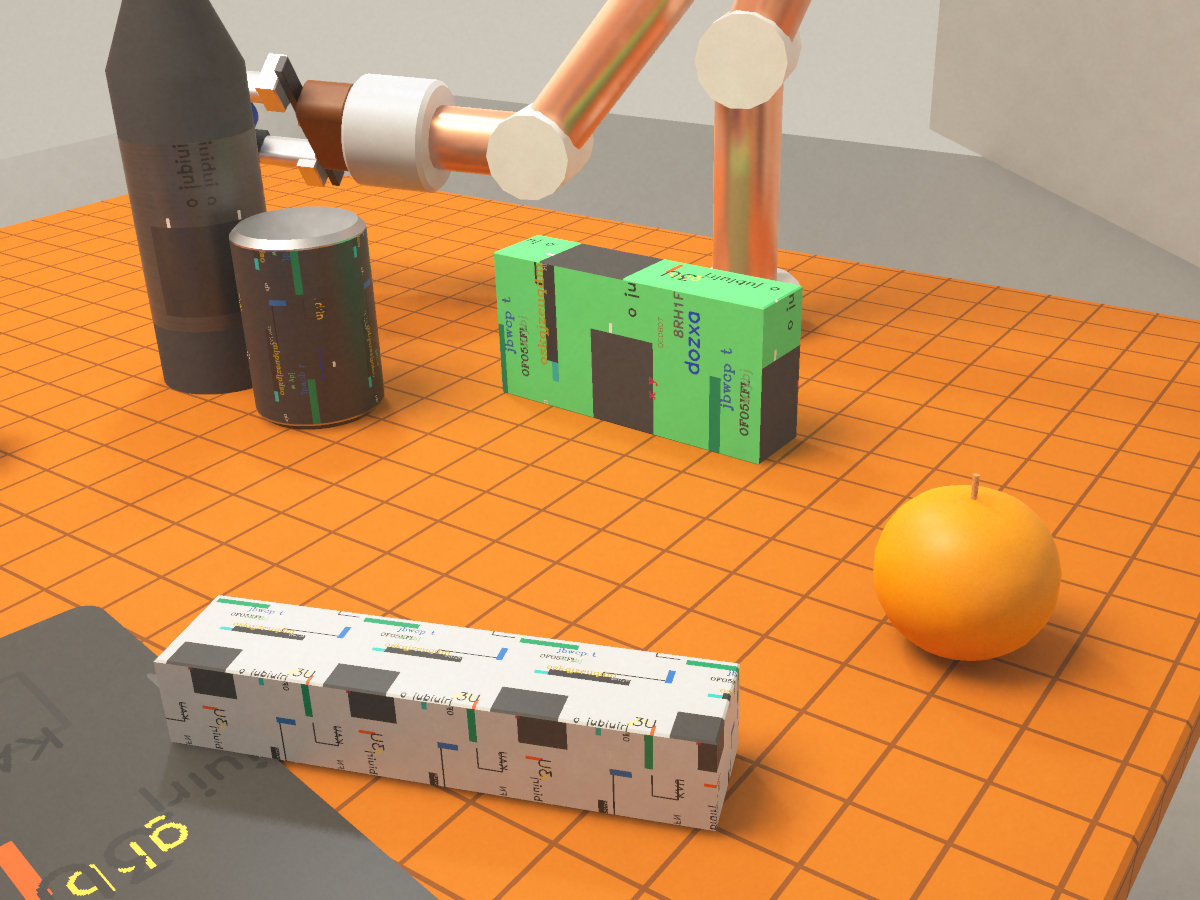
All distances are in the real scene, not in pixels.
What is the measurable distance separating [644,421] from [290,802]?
0.322 m

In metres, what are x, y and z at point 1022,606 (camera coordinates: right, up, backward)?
(0.156, -0.058, -0.475)

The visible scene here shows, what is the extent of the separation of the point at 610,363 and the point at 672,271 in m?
0.061

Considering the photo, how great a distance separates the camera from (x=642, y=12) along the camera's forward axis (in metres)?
0.758

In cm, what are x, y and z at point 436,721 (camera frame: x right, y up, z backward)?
(-5.5, -9.2, -43.4)

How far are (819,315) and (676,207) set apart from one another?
3.383m

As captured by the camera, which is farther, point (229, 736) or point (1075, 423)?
point (1075, 423)

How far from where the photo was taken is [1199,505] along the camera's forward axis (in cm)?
61.6

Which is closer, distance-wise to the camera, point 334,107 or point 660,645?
point 660,645

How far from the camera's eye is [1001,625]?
476 millimetres

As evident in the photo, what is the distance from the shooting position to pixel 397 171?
0.832m

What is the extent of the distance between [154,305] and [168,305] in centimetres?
1.5

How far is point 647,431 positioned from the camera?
70.4cm

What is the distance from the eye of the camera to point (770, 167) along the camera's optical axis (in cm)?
78.2

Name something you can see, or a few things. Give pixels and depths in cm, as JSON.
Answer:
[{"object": "box", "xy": [651, 344], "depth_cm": 68.0}]

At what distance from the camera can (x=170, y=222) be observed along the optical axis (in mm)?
725

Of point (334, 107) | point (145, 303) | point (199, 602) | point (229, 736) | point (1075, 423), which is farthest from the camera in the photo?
point (145, 303)

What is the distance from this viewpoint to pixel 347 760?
1.486ft
